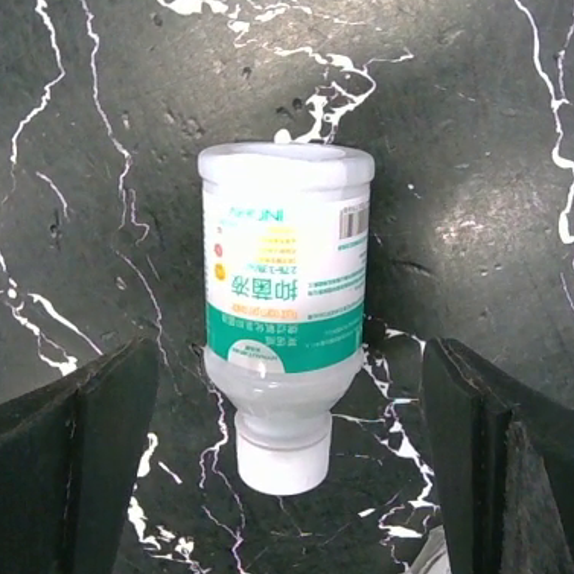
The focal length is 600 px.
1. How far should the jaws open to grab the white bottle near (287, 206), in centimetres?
Best guess: 4 cm.
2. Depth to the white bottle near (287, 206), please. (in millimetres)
Its depth is about 142 mm.
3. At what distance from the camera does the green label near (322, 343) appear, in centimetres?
Maybe 15 cm.
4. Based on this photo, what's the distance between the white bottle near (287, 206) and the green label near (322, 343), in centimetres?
About 4 cm apart.
